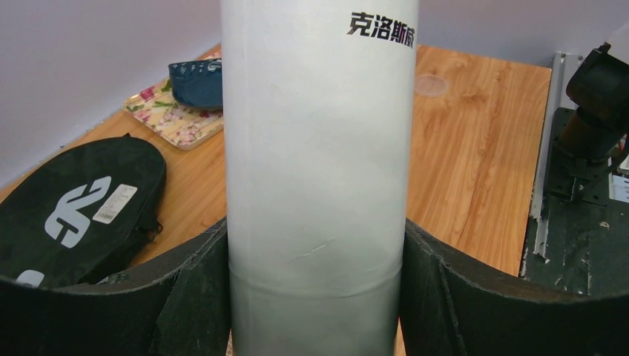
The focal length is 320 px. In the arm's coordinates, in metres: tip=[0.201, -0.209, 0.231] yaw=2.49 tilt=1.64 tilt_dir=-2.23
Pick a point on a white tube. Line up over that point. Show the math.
White tube: at (317, 78)
Where the gripper would land: (338, 352)
Error right in the picture ≈ 0.009 m (measured in the arm's xy plane; from this camera angle, the point appears left of the landing spot)
Error up in the picture ≈ -0.016 m (measured in the arm's xy plane; from this camera angle, the point appears above the landing spot)
Picture right, in the arm's axes = (cos(yaw), sin(yaw)) = (cos(2.49), sin(2.49)) = (-0.795, 0.606)
Picture up, in the arm's axes = (-sin(yaw), cos(yaw)) = (-0.606, -0.795)
Move = error right * picture right + error up * picture up = 0.009 * (-0.795, 0.606) + (-0.016) * (-0.606, -0.795) = (0.003, 0.018) m
Target = tip + move = (0.201, -0.209) + (0.003, 0.018) = (0.204, -0.191) m
Distance to move = sqrt(0.003^2 + 0.018^2) = 0.018 m
Lined up to begin with (within 0.02 m)? 0.018 < 0.02, so yes
